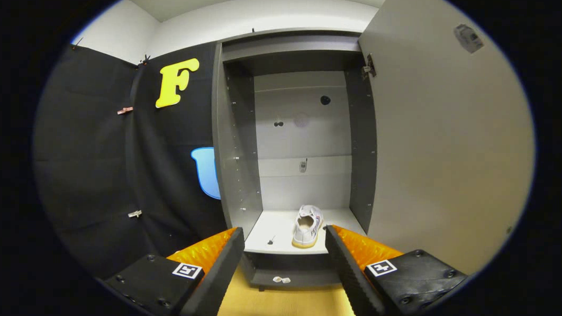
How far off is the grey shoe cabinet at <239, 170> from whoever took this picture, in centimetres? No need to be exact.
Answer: It's about 47 centimetres away.
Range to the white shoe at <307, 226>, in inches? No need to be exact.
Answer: Around 19 inches.
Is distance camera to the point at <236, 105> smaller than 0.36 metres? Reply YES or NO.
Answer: NO
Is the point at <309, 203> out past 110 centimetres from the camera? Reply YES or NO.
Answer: NO
